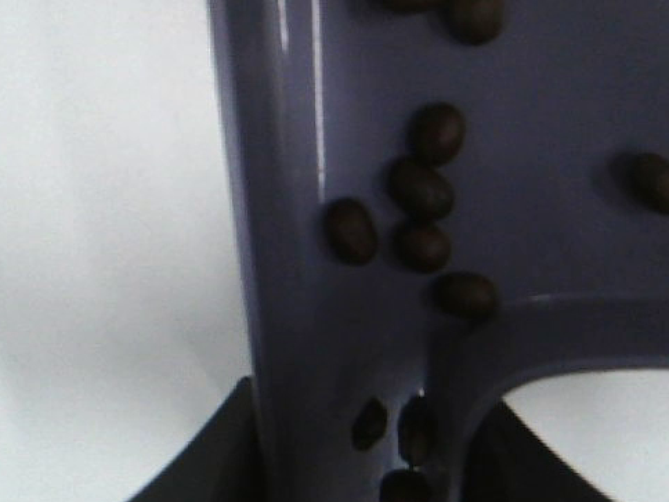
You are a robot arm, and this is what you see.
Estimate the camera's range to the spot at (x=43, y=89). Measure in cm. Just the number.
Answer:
12.4
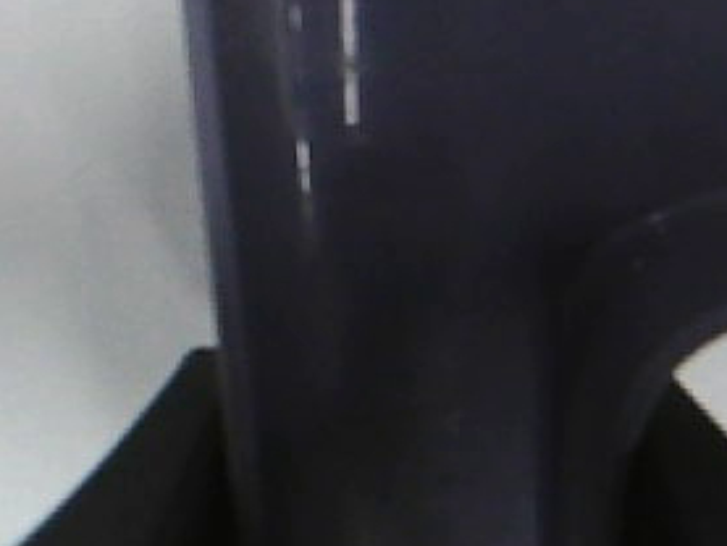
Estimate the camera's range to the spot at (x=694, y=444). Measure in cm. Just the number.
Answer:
9.9
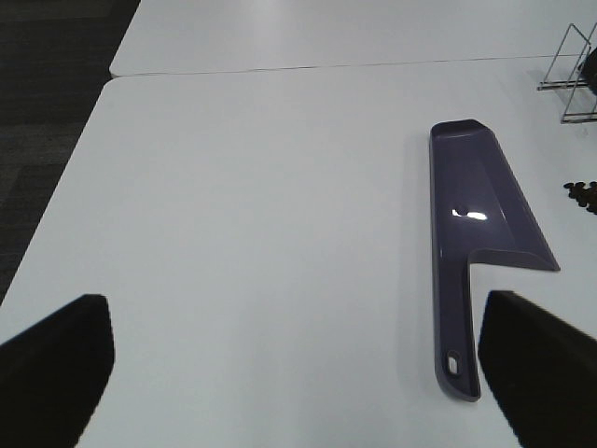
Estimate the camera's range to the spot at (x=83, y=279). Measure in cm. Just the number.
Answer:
43.5
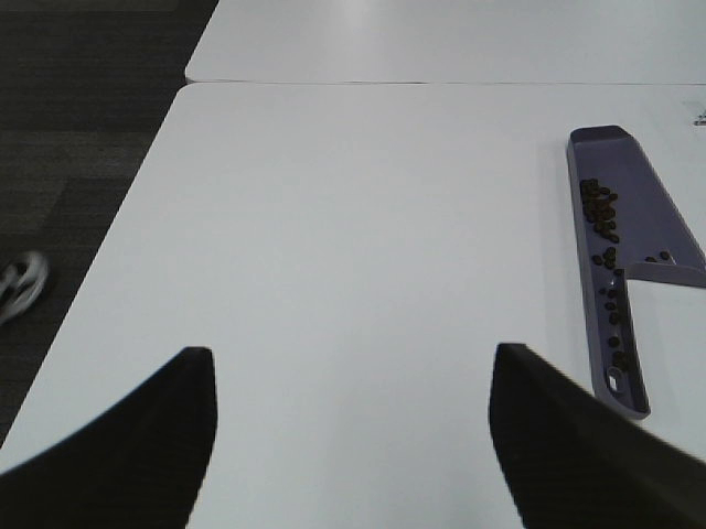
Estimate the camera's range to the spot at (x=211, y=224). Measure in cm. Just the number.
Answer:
50.7
